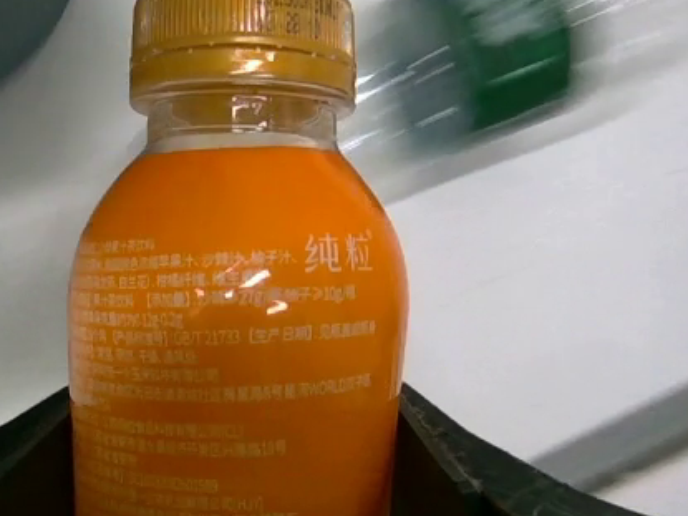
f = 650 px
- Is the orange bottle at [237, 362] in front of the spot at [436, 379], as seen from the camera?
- Yes
